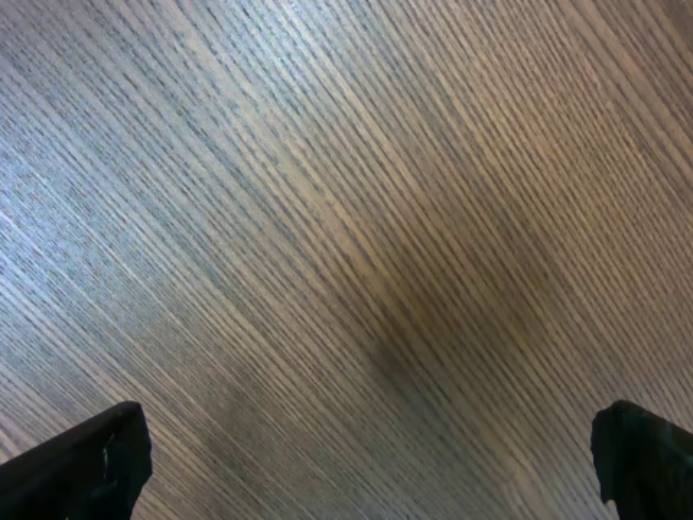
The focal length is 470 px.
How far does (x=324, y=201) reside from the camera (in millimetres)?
143

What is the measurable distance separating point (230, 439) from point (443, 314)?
8.4cm

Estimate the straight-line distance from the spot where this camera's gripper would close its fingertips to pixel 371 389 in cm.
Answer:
6.1

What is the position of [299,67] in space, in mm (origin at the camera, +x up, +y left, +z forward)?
(55, 13, 135)

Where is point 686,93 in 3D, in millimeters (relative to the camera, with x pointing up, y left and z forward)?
(50, -101, 131)

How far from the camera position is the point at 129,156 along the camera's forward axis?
0.469 ft

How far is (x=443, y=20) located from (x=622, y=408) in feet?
0.36

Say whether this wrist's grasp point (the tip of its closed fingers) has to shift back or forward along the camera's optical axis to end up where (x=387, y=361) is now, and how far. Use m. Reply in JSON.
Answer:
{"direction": "forward", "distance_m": 0.058}

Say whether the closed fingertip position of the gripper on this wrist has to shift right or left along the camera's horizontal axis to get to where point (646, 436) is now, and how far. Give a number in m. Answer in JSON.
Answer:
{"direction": "right", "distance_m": 0.046}

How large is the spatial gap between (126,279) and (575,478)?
0.17 metres

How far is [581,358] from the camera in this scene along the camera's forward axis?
15.0 cm

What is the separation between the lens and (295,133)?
0.457ft

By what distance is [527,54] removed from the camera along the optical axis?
131 millimetres

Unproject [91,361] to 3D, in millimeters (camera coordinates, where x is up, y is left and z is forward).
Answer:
(-33, 82, 157)

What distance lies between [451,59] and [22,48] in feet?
0.40

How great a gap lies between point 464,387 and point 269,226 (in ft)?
0.27

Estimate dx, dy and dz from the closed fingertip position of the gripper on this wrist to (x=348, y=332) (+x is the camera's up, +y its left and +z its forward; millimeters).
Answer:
(11, 5, 56)

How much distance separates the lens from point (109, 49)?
0.449 feet

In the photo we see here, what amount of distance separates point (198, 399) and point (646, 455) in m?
0.13

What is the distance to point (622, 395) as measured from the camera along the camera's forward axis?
0.498 ft

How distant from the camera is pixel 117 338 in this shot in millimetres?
155

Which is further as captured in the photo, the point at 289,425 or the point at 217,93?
the point at 289,425

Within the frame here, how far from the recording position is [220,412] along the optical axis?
15.9 cm

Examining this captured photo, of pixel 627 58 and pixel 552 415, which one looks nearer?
pixel 627 58

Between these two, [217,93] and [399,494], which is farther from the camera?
[399,494]
